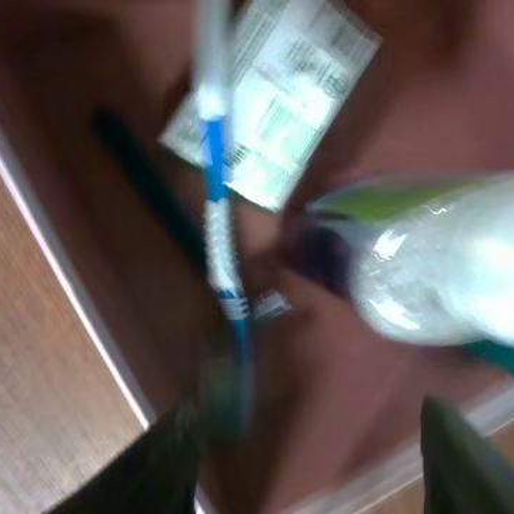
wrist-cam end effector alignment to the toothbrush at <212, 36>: left by 37 mm; up by 74 mm
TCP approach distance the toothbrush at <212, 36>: 141 mm
